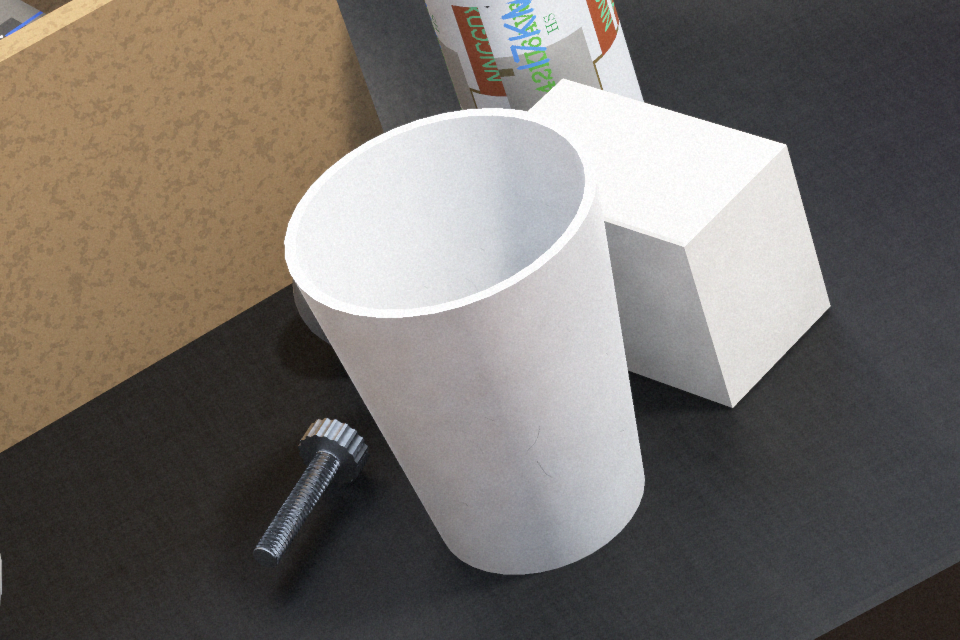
Query: Say how far the bolt located at x=325, y=465 is from the cup located at x=497, y=362.
1) 11.3 centimeters 2) 17.6 centimeters
Result: 1
Query: 60 centimeters: is pixel x=869, y=421 farther than that from the camera?
1) No 2) Yes
Result: 2
Query: How far off is the cup located at x=497, y=362 from whoever took this picture?
1) 47.0 centimeters 2) 379.1 centimeters 3) 189.0 centimeters 4) 94.2 centimeters
Result: 4
